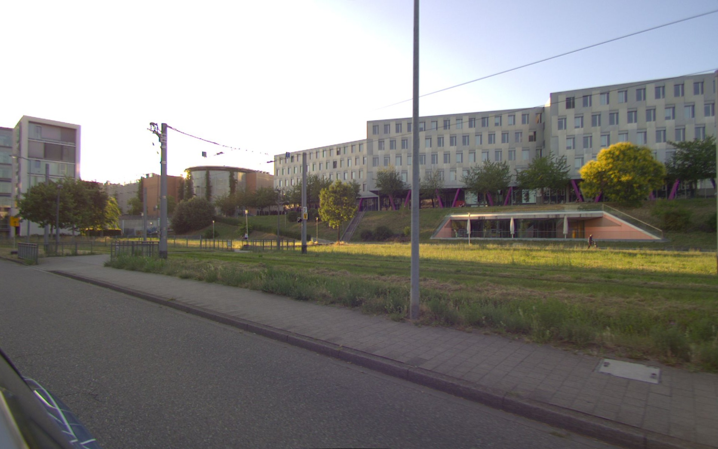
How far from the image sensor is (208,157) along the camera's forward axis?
2057 centimetres

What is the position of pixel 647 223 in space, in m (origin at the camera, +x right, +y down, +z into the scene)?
(37.69, 0.06, 47.88)

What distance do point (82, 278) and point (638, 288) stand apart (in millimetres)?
15217

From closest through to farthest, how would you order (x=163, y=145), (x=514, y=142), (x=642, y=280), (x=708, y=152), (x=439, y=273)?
(x=642, y=280)
(x=439, y=273)
(x=163, y=145)
(x=708, y=152)
(x=514, y=142)

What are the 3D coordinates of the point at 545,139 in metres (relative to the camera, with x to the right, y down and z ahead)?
(39.10, -16.62, 76.12)

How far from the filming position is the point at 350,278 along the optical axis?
401 inches

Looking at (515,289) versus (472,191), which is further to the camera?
(472,191)

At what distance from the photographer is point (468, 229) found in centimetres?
6094

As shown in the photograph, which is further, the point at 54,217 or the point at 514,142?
the point at 514,142

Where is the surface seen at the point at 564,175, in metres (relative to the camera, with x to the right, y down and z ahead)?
(34.58, -7.54, 61.09)

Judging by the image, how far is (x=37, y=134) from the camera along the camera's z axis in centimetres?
7640

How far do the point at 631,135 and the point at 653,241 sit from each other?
30632 millimetres

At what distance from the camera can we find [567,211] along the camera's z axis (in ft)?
185

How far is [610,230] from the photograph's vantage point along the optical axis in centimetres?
4660

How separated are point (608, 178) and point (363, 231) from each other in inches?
1475

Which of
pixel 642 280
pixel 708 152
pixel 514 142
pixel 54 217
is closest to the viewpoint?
pixel 642 280

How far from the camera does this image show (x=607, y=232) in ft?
154

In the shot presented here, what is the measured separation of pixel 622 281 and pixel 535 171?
207 ft

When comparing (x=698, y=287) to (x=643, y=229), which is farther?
(x=643, y=229)

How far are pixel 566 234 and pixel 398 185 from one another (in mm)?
34957

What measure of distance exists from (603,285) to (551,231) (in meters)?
47.4

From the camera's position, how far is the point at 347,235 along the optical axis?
71.3 m

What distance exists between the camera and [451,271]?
11.9 metres
